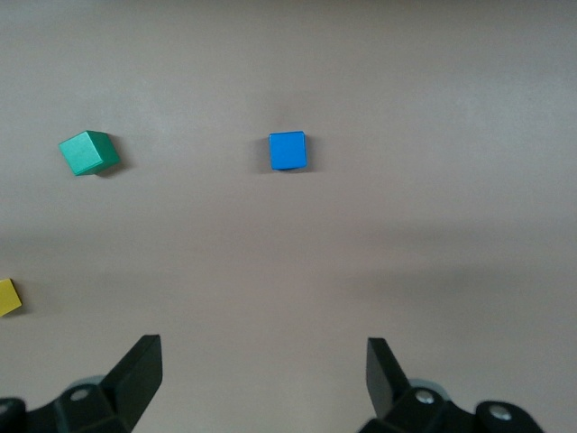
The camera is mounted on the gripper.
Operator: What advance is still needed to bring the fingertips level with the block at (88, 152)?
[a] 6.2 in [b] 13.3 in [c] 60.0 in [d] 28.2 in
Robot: b
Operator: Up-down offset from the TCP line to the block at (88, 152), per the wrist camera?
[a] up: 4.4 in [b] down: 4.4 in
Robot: a
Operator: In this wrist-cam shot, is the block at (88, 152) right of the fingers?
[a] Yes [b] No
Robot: b
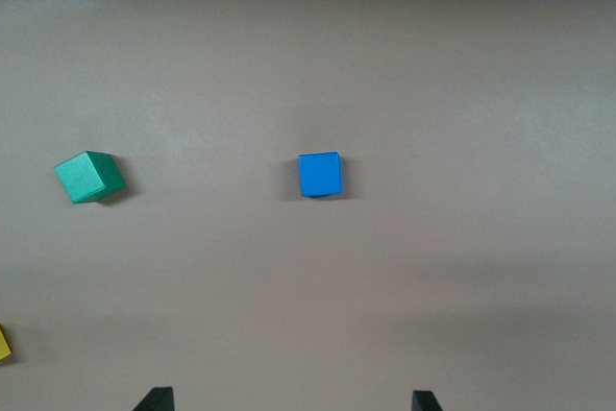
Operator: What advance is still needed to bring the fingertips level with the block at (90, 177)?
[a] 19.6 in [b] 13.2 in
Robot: b
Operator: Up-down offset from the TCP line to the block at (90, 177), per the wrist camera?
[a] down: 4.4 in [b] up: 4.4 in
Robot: b
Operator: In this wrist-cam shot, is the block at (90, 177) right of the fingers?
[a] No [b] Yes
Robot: a
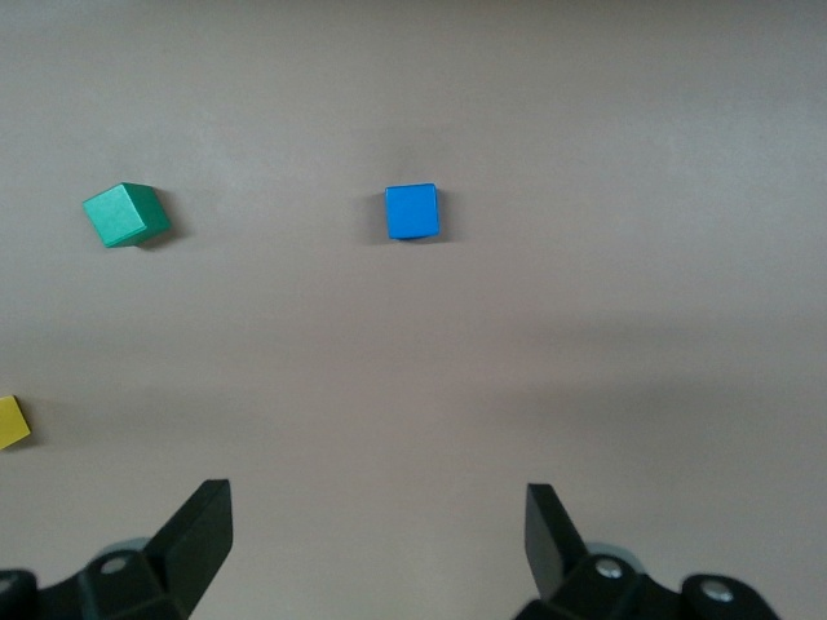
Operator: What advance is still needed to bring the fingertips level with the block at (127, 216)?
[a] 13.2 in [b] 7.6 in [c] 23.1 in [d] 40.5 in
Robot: a
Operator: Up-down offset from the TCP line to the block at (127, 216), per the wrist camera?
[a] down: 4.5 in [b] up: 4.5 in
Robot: b
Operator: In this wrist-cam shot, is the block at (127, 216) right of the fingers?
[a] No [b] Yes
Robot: a
